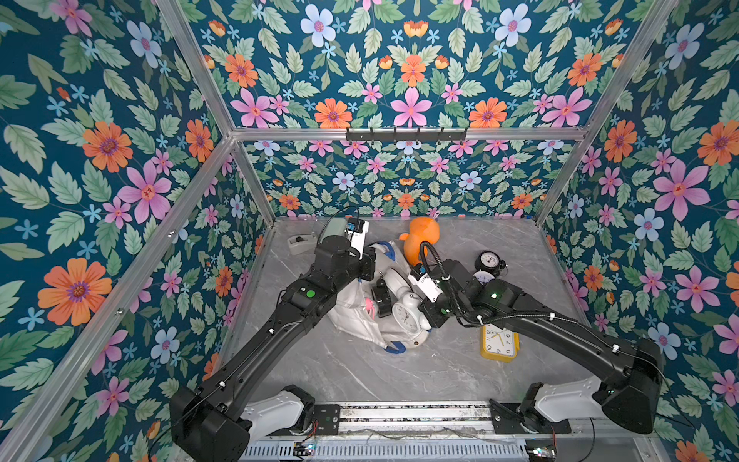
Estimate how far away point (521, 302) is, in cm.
50.9
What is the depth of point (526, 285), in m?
1.024
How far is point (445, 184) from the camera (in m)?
1.138
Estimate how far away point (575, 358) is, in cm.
46.3
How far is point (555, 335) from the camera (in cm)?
46.3
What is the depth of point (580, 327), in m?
0.458
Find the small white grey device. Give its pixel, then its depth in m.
(298, 246), 1.093 m
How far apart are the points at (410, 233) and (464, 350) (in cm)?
46.9
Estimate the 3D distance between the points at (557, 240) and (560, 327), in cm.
81.2
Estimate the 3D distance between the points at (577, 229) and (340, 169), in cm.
91.3
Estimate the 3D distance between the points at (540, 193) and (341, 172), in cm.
81.8
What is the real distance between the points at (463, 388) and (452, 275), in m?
0.446
